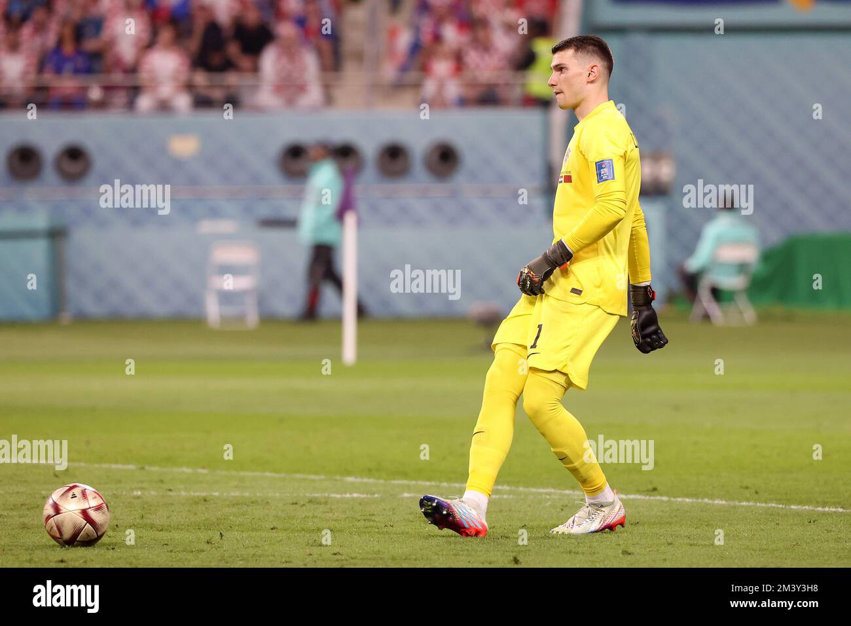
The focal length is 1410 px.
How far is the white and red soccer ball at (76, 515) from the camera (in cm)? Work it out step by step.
Edge pixels: (42, 515), (110, 515)
Physical size ≈ 31.0 cm
Size in pixels = 110 − 42 = 68 px
Distance = focal length × physical size / size in pixels = 1410 × 31.0 / 68 = 642.8 cm
